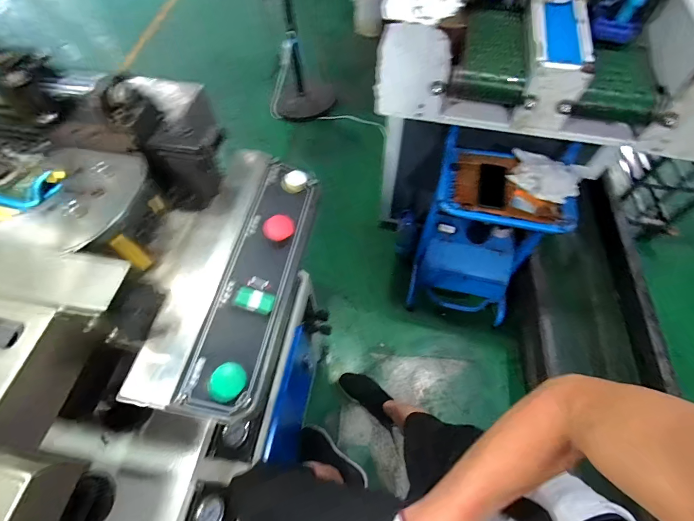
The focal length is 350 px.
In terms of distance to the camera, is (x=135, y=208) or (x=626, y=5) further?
(x=626, y=5)

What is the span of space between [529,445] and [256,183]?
0.517m

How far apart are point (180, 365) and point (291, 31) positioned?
204.6 cm

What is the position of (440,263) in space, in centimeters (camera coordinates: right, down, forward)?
(39.3, 1.3, 146.9)

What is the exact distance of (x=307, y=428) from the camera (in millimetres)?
1098

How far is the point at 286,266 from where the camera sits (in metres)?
0.547

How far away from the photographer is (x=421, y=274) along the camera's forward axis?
4.901ft

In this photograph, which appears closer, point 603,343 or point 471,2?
point 471,2

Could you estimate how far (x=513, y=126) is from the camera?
80.0 cm

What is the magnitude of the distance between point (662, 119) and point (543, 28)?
1.010ft

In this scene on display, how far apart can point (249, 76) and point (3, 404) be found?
261.2cm

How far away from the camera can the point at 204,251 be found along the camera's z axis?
1.724 ft

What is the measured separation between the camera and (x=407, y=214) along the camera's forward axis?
154.2 centimetres

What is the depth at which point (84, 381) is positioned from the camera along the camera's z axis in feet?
1.662

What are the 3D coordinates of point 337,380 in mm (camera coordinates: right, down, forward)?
(-37, 471, 1367)

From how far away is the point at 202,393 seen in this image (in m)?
0.433

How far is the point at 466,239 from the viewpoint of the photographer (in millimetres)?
1431

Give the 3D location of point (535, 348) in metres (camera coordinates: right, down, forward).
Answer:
(0.708, 0.332, 1.307)

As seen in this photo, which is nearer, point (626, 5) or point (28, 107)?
point (28, 107)

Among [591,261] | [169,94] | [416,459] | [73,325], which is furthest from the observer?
[591,261]

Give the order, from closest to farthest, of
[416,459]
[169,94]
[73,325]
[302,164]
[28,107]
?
[73,325] → [28,107] → [169,94] → [416,459] → [302,164]

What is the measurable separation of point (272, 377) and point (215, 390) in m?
0.362

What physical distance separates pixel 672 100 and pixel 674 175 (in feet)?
3.863
